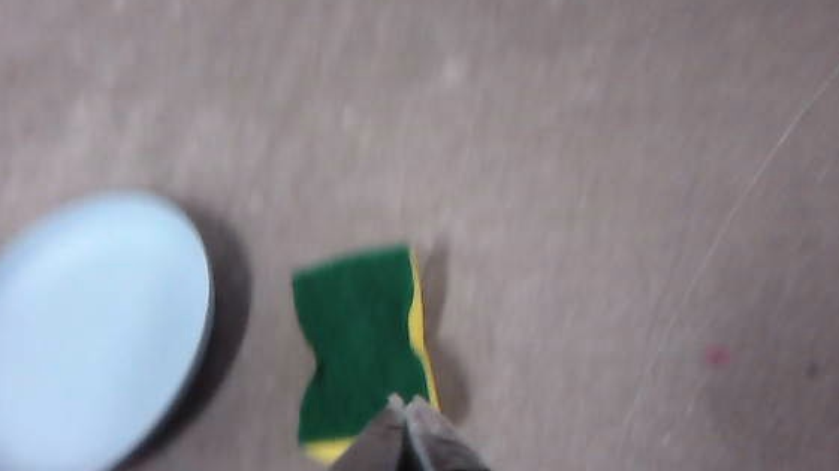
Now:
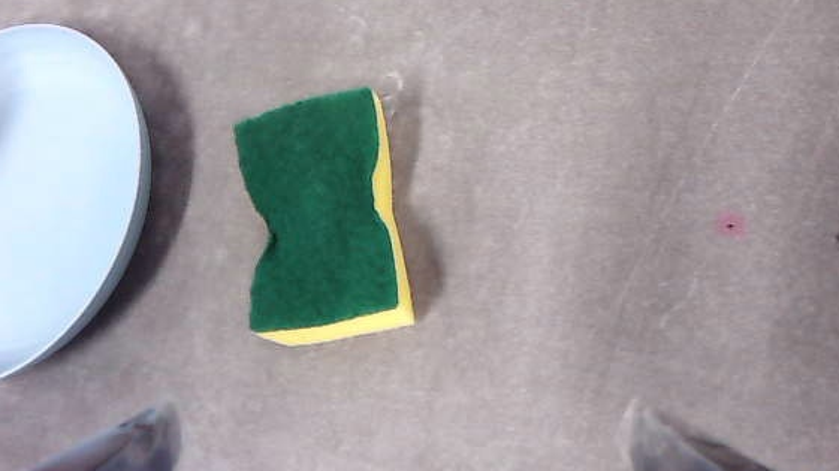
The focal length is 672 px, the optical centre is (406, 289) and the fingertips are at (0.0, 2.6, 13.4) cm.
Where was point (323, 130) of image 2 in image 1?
[367, 281]
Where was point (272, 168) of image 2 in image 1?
[323, 310]
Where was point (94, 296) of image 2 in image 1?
[155, 416]
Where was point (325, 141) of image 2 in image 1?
[368, 289]
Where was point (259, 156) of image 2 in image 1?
[311, 301]
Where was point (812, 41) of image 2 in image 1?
[769, 212]
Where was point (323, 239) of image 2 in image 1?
[366, 369]
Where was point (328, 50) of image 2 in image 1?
[370, 217]
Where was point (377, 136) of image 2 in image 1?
[412, 286]
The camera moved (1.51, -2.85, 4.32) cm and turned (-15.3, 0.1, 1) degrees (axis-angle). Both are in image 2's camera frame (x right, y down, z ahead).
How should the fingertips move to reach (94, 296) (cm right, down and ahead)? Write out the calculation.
Same point in image 1: (155, 416)
Lens distortion: small
With the camera's turn undone = (155, 416) rotated by (15.3, -0.1, -1) degrees = (158, 239)
Disparity in x = 158 − 94 = 64 px
Pixels from centre = 158 − 406 = -248 px
Depth = (focal length × move right − pixels from centre × move ahead) / disparity = (672 × 1.51 − (-248) × 4.32) / 64 = (1014.72 − (-1071.36)) / 64 = 2086.08 / 64 = 32.6 cm
Right of the camera = (x − centre x) × depth / focal length = (94 − 406) × 32.6 / 672 = -15.1 cm
Down from the camera = (y − centre y) × depth / focal length = (296 − 289) × 32.6 / 672 = 0.3 cm
From the fingertips = (right, down, depth) − fingertips = (-15.1, 0.3, 32.6) − (0.0, 2.6, 13.4) = (-15.1, -2.3, 19.2) cm
Between the fingers? no
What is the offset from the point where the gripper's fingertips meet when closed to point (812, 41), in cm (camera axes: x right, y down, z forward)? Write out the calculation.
Same point in image 1: (769, 212)
Lens distortion: small
With the camera's turn undone = (769, 212) rotated by (15.3, -0.1, -1) degrees = (790, 13)
Disparity in y = 13 − 41 = -28 px
Pixels from centre = 13 − 289 = -276 px
Depth = (focal length × move down − pixels from centre × move ahead) / disparity = (672 × (-2.85) − (-276) × 4.32) / (-28) = (-1915.2 − (-1192.32)) / (-28) = -722.88 / (-28) = 25.8 cm
Right of the camera = (x − centre x) × depth / focal length = (812 − 406) × 25.8 / 672 = 15.6 cm
Down from the camera = (y − centre y) × depth / focal length = (41 − 289) × 25.8 / 672 = -9.5 cm
From the fingertips = (right, down, depth) − fingertips = (15.6, -9.5, 25.8) − (0.0, 2.6, 13.4) = (15.6, -12.1, 12.4) cm
Between the fingers? no
